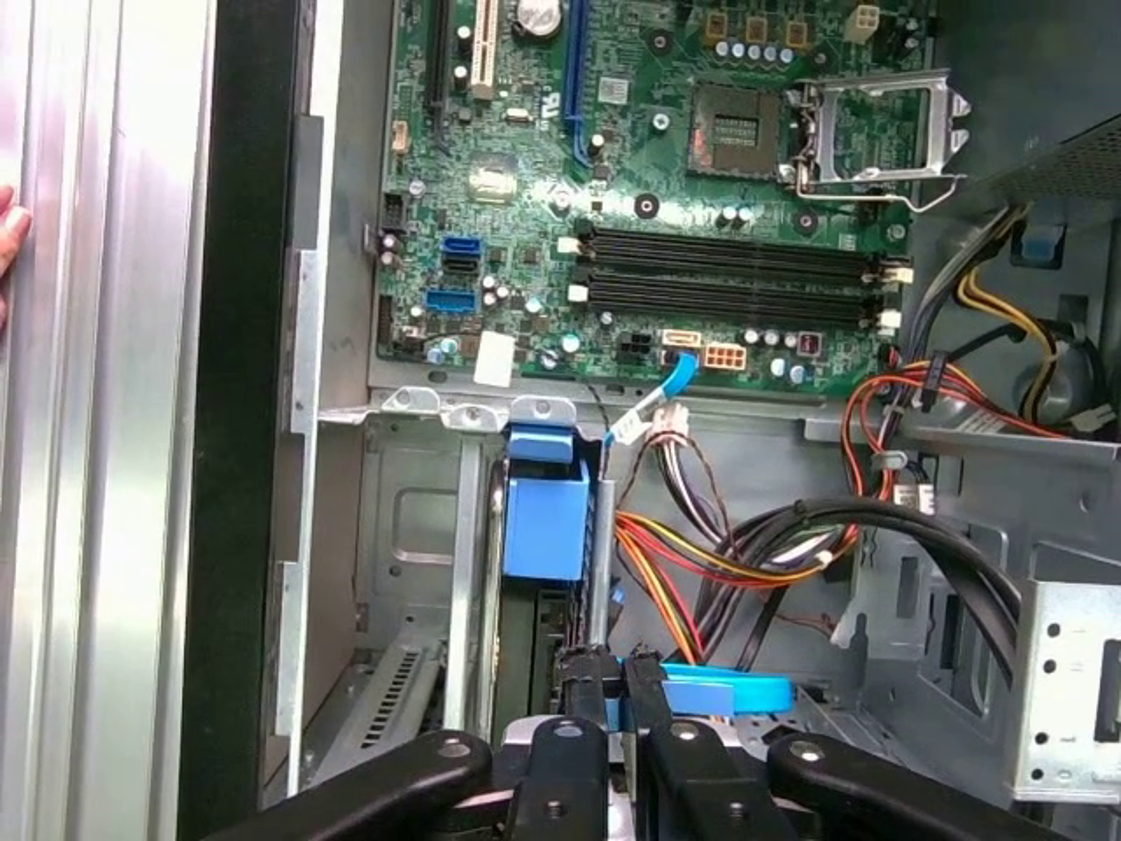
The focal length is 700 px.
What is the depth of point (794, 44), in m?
0.315
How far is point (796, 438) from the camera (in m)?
0.336
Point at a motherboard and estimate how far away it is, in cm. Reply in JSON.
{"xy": [592, 202], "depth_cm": 31.5}
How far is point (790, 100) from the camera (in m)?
0.316
